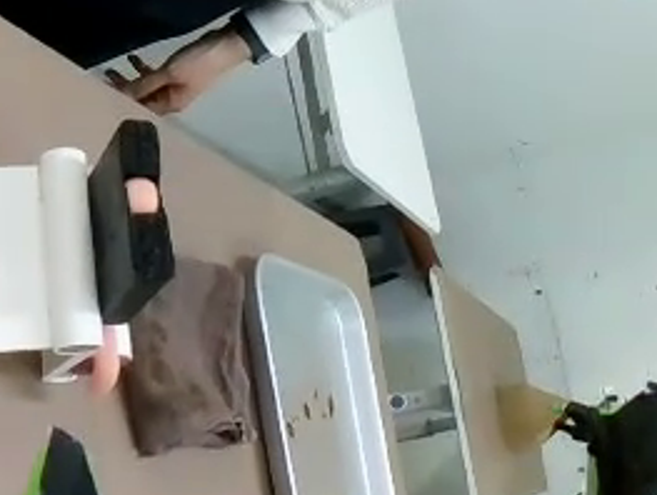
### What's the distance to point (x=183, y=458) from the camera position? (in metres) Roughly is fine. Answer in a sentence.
The distance between the lens and point (x=183, y=458) is 0.67 metres.

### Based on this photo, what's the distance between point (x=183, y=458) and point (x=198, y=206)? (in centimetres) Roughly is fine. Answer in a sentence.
The distance separating point (x=183, y=458) and point (x=198, y=206) is roughly 24 centimetres.

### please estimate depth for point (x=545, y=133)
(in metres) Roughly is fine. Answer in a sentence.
The range from the camera to point (x=545, y=133) is 4.32 metres.

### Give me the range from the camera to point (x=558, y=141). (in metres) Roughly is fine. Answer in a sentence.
The camera is separated from point (x=558, y=141) by 4.31 metres.

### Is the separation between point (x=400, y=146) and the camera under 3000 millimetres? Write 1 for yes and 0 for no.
1

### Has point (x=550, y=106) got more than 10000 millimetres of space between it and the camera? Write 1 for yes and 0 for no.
0

